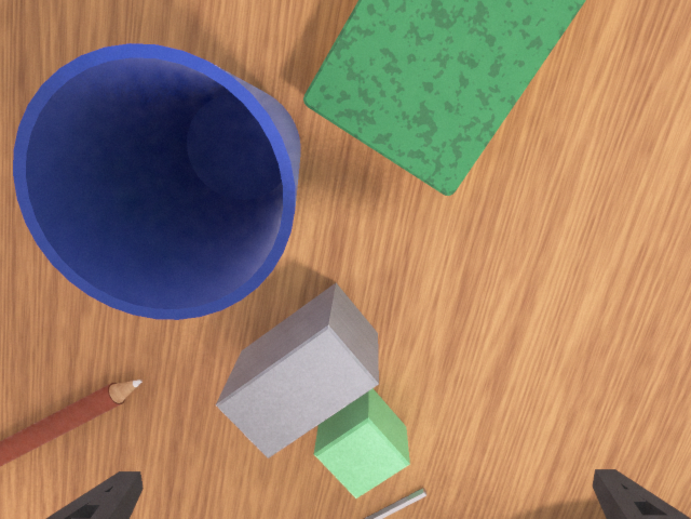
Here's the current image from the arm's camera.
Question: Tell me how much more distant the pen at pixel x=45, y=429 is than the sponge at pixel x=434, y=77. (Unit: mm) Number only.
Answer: 73

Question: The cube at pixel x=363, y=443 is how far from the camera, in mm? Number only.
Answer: 235

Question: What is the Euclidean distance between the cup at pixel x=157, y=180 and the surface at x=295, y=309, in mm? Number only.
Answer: 83

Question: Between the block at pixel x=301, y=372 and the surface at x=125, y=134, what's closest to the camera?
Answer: surface at x=125, y=134

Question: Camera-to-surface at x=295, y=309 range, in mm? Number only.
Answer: 250

